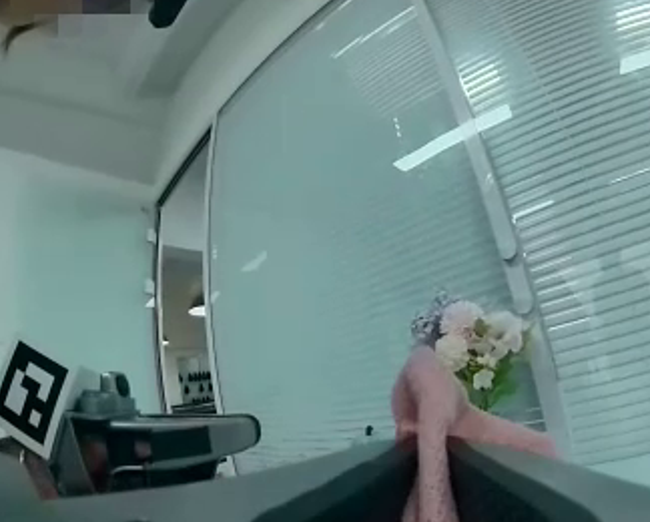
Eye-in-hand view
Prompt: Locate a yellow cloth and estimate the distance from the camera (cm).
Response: I don't see any yellow cloth in this image.

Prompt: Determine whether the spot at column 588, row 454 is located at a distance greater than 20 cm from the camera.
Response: Yes

